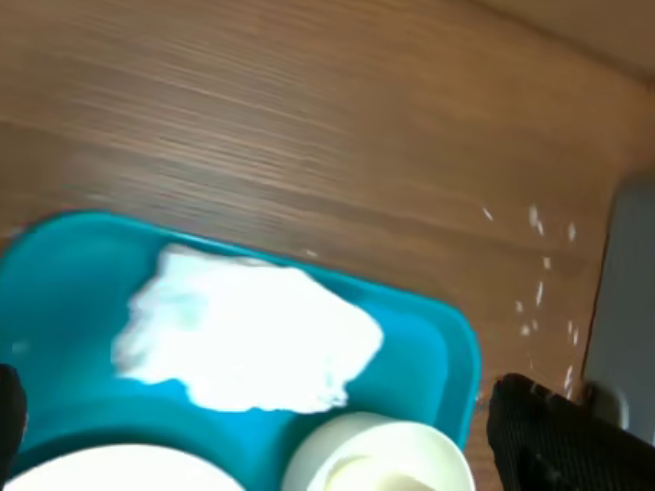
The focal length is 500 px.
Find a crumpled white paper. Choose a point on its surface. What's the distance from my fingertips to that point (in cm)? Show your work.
Where the fingertips would meet: at (254, 392), depth: about 9.5 cm
Crumpled white paper: at (250, 329), depth: about 27.4 cm
Forward = object depth - fingertip depth = 27.4 - 9.5 = 17.9 cm
Right of the fingertips: about -0.4 cm
Down from the fingertips: about 2.8 cm
Total distance = sqrt(forward^2 + right^2 + down^2) = sqrt(17.9^2 + (-0.4)^2 + 2.8^2) = 18.1 cm
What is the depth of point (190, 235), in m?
0.270
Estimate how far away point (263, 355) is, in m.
0.279
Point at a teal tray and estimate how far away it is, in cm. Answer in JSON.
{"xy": [51, 276], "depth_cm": 25.7}
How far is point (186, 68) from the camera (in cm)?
28.2
